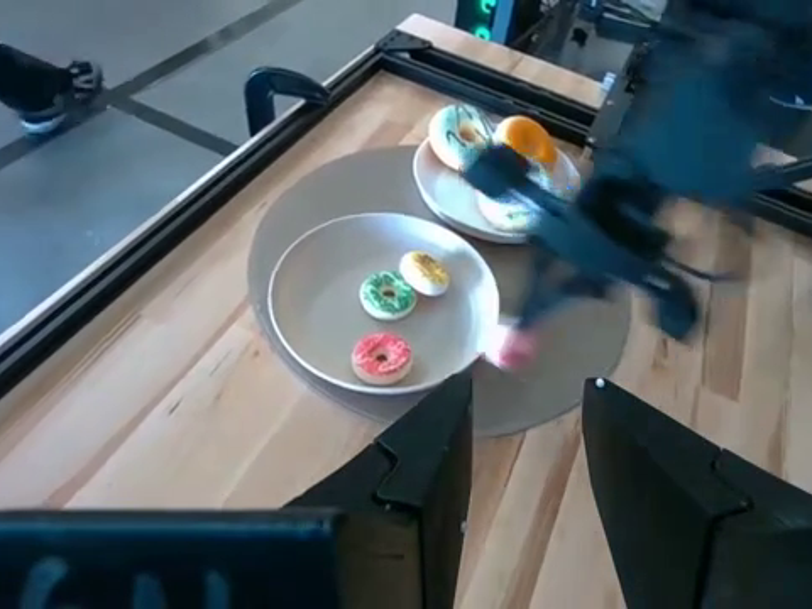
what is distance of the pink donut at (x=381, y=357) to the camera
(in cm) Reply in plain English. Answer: Approximately 45.1 cm.
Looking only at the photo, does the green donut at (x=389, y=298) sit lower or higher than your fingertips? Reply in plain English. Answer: The green donut at (x=389, y=298) is higher in the photo.
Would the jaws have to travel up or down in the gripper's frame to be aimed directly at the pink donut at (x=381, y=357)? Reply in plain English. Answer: You'd move down.
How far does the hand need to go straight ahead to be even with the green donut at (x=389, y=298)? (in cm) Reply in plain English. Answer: 37.0 cm ahead.
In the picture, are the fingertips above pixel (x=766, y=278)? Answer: No.
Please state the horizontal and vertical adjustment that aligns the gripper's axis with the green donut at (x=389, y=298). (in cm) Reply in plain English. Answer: It's 10.1 cm left and 10.4 cm down.
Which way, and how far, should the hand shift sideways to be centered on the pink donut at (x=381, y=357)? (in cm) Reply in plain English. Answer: About 10.0 cm left, I think.
